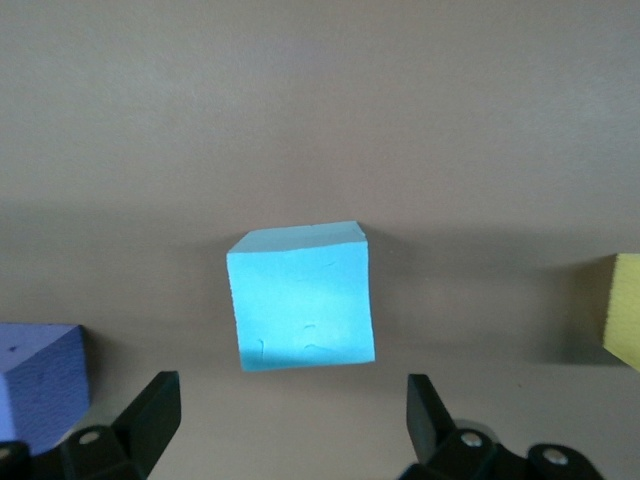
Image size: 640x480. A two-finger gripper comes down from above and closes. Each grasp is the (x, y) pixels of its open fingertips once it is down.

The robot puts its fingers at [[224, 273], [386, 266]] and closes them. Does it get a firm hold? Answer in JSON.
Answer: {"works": true}

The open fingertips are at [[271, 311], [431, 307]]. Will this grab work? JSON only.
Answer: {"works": false, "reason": "finger_hits_object"}

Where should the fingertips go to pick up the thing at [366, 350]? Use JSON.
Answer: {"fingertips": [[227, 295], [386, 282]]}

